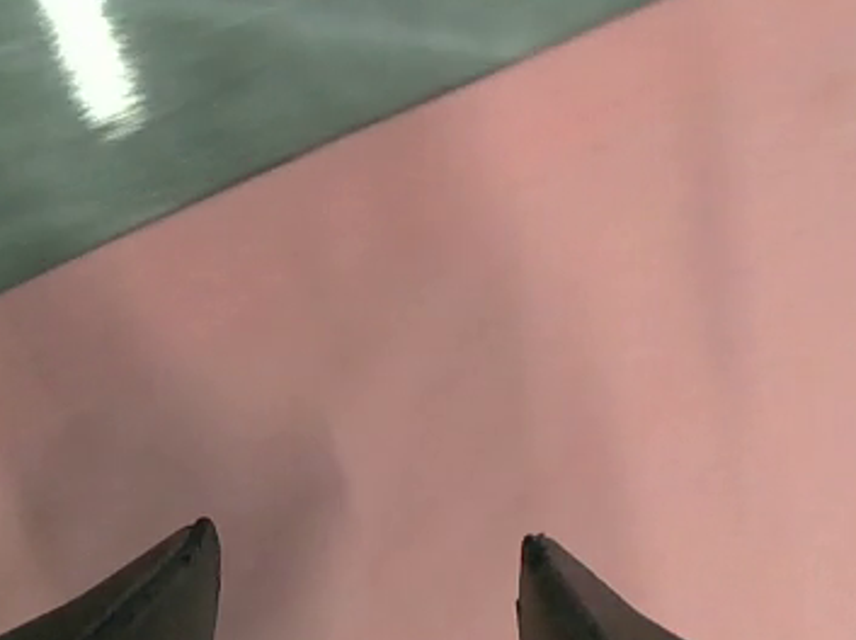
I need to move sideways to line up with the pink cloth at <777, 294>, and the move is 0.105 metres right.
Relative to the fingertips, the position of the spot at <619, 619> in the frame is lower.
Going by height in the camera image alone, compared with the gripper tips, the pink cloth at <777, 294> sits higher.
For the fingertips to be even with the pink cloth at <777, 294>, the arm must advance 0.112 metres.
